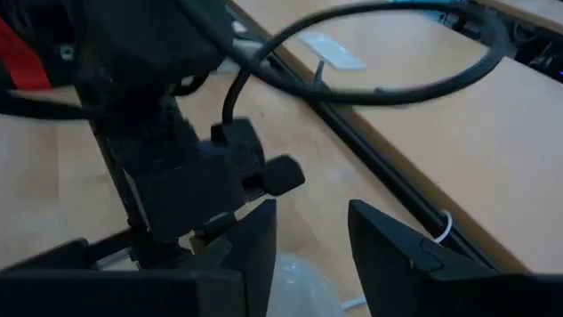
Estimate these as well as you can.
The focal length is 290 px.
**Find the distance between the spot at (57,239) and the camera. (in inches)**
Estimated at 9.8 in.

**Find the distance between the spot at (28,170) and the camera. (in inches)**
Estimated at 11.6 in.

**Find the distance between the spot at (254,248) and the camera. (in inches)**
Estimated at 2.7 in.

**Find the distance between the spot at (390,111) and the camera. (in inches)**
Estimated at 19.7 in.

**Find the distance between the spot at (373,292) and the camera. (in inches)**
Estimated at 3.2 in.

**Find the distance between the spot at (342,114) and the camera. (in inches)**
Estimated at 17.6 in.

